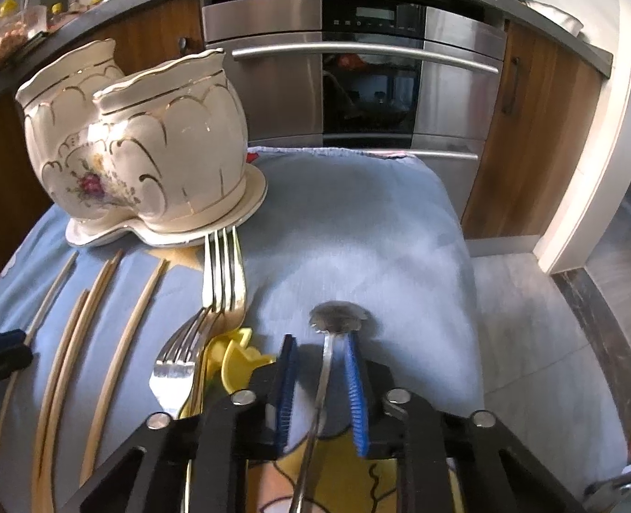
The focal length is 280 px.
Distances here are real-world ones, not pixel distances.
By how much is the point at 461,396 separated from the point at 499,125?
2.210ft

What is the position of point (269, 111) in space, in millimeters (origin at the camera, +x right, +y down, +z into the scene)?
(-87, -273, 482)

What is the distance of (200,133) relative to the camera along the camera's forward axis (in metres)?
0.126

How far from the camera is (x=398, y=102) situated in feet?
1.602

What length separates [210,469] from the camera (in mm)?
49

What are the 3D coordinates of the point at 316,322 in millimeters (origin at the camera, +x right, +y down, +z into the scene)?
(0, 31, 132)

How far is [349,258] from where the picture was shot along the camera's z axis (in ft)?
0.547

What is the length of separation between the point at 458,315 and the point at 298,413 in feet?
0.313

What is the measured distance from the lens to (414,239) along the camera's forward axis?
0.577 feet

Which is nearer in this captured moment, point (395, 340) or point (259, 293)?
point (395, 340)

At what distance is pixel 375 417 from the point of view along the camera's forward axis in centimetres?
7.0

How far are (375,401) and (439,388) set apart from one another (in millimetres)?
52

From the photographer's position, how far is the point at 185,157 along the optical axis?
0.418ft

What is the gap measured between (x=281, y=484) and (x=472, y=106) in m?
0.686

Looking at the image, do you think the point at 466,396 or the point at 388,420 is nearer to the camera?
the point at 388,420

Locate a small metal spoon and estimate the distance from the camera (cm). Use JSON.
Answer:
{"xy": [338, 315], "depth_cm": 13.4}

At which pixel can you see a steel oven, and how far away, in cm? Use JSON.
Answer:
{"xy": [359, 75], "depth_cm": 44.6}

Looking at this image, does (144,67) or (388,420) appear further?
(144,67)

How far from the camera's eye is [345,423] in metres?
0.102
